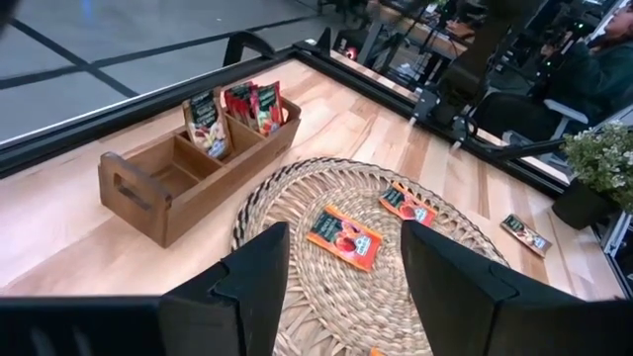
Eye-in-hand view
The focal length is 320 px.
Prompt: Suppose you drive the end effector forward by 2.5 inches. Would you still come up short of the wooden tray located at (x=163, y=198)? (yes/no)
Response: yes

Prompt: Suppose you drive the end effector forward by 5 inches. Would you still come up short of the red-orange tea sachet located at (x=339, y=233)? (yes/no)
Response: yes

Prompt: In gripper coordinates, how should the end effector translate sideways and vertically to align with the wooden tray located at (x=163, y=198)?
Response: The gripper should go 13.2 centimetres to the left and 4.3 centimetres down.

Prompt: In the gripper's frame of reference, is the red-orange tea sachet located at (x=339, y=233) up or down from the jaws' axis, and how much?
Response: The gripper should go 12.4 centimetres down.

